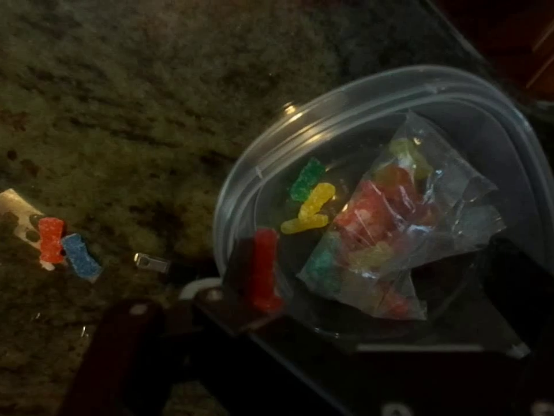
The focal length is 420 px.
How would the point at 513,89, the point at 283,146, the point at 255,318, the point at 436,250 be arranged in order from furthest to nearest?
the point at 513,89, the point at 436,250, the point at 283,146, the point at 255,318

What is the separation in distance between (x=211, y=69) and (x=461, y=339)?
0.213 meters

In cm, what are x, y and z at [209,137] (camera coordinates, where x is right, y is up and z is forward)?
(-4.1, 4.2, 25.6)

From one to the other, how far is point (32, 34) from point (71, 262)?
0.439 feet

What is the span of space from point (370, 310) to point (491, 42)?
186 mm

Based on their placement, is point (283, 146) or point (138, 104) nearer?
point (283, 146)

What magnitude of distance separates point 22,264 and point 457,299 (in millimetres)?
273

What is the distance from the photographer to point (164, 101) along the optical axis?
0.812 ft

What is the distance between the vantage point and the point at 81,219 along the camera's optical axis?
0.265m

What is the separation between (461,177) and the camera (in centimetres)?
22.0

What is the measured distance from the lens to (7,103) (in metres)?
0.241

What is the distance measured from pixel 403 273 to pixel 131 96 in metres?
0.188

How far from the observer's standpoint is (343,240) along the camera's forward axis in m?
0.249

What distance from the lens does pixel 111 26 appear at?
0.766ft

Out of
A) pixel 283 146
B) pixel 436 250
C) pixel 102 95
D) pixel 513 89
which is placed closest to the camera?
pixel 283 146

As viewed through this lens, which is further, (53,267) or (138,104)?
(53,267)

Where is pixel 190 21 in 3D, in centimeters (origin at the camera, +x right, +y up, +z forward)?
(-4.8, 10.3, 23.6)

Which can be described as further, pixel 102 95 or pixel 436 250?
pixel 102 95

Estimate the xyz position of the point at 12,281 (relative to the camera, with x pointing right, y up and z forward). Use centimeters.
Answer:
(-16.8, -4.7, 27.3)

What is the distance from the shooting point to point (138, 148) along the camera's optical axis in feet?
0.835

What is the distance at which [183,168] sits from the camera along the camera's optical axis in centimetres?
26.0

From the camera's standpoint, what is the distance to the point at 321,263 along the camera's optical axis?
0.844 ft

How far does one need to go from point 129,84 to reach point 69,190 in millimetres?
74
